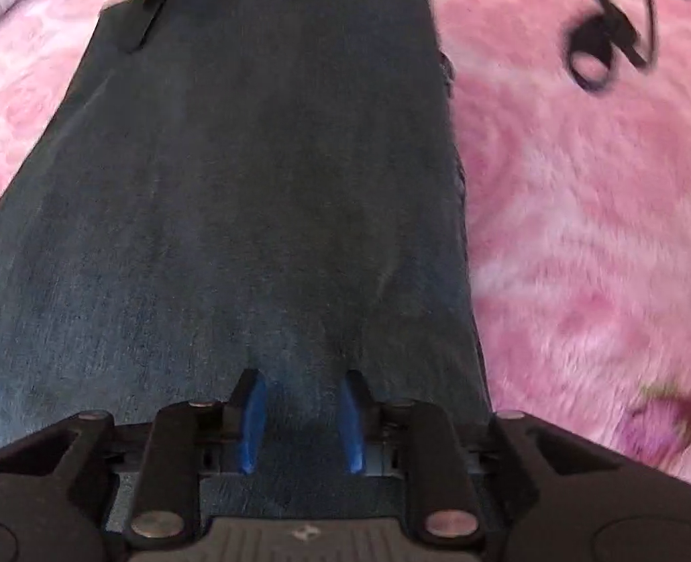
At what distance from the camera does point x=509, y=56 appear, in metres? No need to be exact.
0.29 metres
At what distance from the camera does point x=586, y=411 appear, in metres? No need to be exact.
0.19 metres
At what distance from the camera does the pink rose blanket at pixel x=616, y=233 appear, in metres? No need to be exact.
0.23 metres
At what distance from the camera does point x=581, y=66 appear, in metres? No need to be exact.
0.29 metres
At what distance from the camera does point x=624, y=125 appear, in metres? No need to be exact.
0.26 metres
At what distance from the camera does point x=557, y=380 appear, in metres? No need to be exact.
0.20 metres
